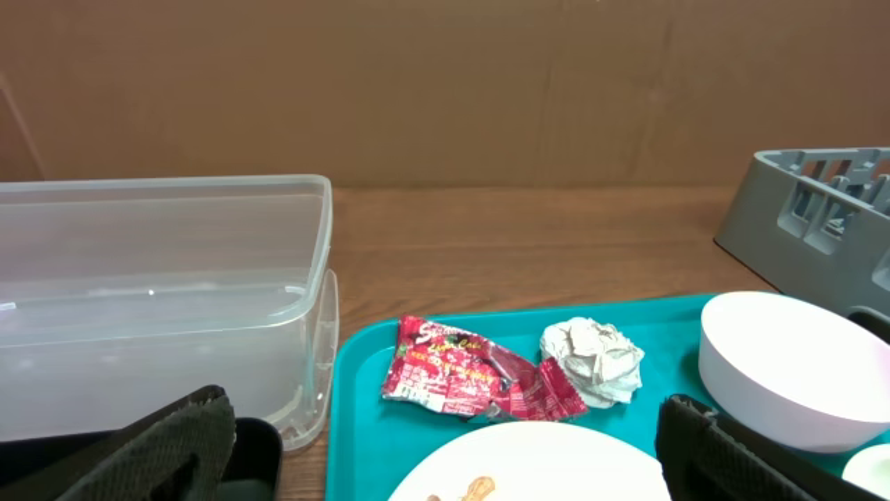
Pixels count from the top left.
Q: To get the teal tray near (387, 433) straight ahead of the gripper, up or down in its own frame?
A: down
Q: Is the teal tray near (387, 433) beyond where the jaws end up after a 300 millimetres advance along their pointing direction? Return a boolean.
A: false
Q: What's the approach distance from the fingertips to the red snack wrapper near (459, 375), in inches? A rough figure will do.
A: 7
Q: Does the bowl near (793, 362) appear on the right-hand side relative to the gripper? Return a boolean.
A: true
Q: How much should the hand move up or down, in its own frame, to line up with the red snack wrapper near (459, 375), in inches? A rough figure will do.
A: down by 5
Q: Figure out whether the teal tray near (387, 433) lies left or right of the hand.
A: left
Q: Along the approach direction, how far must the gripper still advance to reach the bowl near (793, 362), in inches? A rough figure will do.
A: 6
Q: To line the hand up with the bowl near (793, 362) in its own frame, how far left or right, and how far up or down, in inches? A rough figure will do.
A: right by 9 / down by 5
